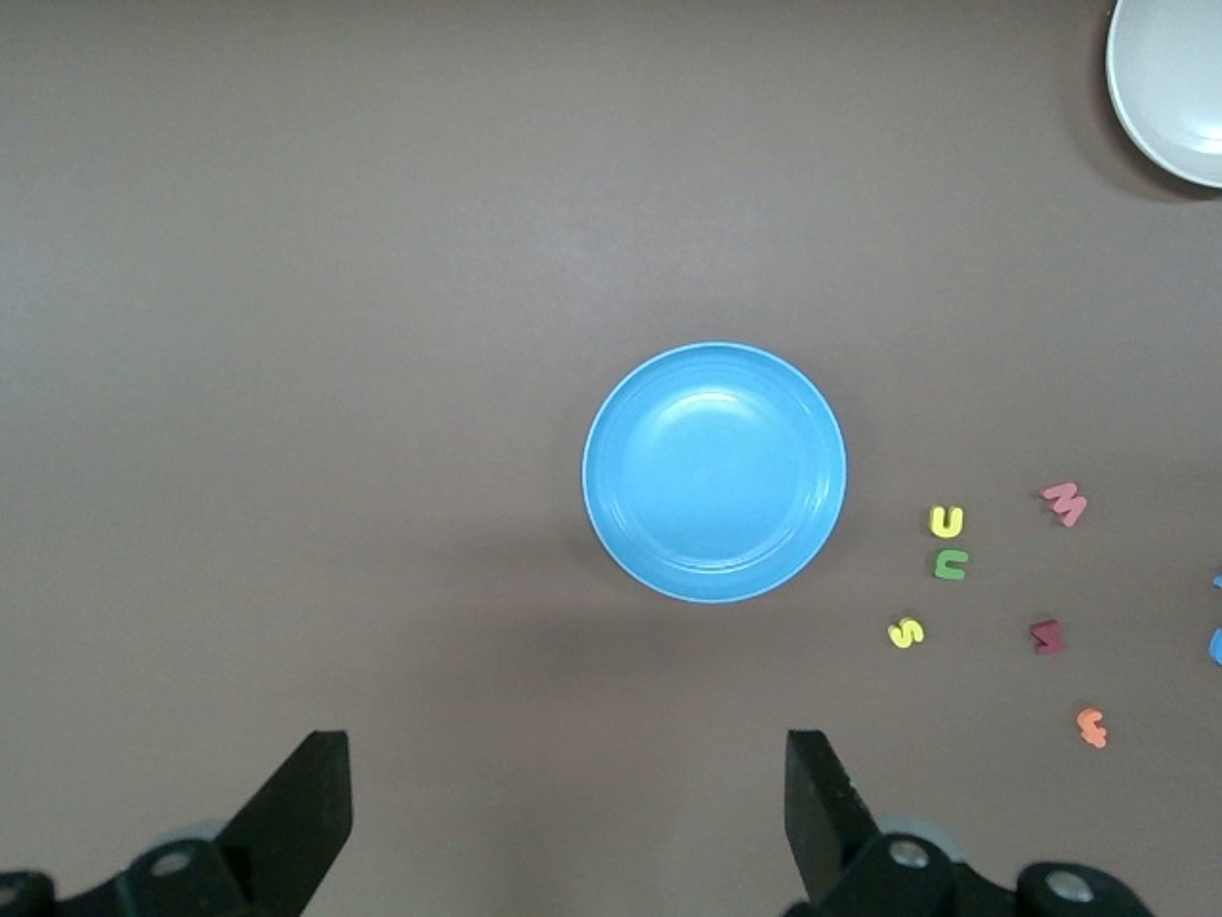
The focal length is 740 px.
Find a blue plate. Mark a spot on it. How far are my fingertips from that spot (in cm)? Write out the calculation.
Where the fingertips would meet: pixel (570, 747), depth ≈ 16.4 cm
Blue plate: pixel (715, 472), depth ≈ 57.5 cm
Forward = object depth − fingertip depth = 57.5 − 16.4 = 41.1 cm
Right of the fingertips ≈ 8.6 cm
Down from the fingertips ≈ -5.8 cm
Distance = √(forward² + right² + down²) = √(41.1² + 8.6² + (-5.8)²) = 42.4 cm
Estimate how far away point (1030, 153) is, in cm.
54.1
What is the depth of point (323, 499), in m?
0.589
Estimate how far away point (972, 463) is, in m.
0.573
